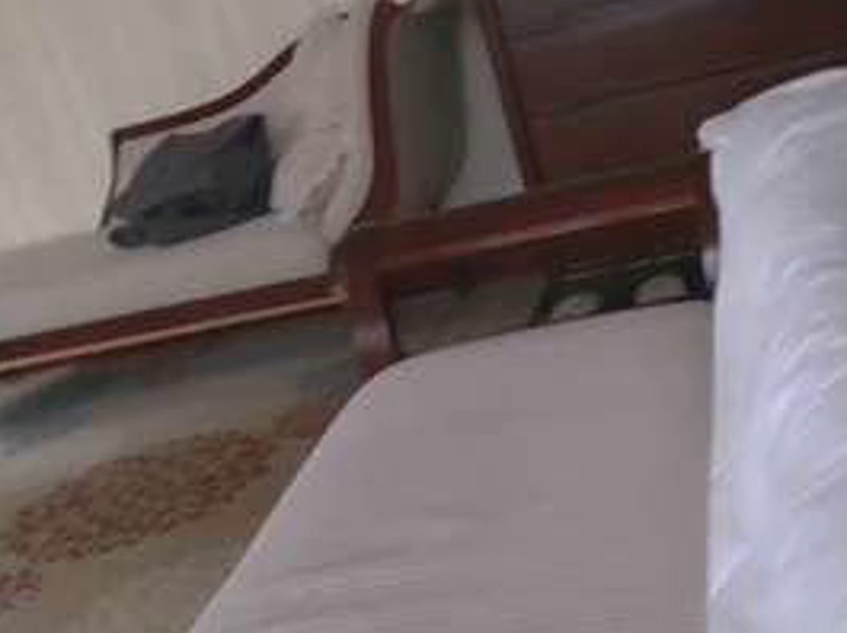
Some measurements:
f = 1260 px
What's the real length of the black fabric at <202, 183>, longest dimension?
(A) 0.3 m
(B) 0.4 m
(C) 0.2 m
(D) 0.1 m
B
